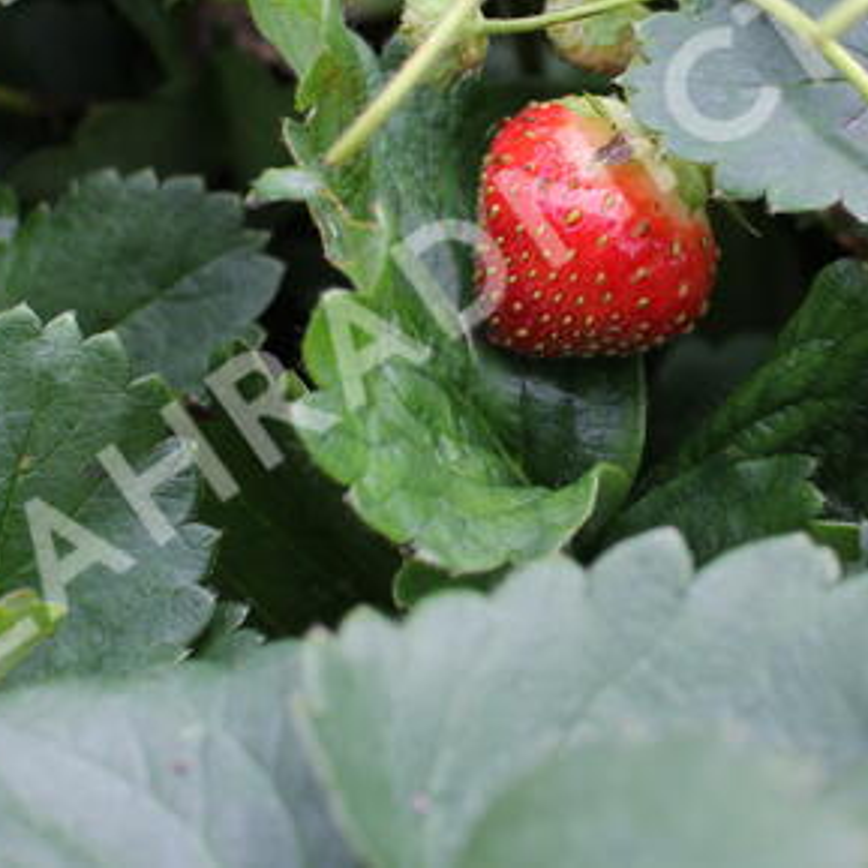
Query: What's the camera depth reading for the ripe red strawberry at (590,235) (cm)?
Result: around 37 cm
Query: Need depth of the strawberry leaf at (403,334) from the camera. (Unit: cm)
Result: around 36 cm
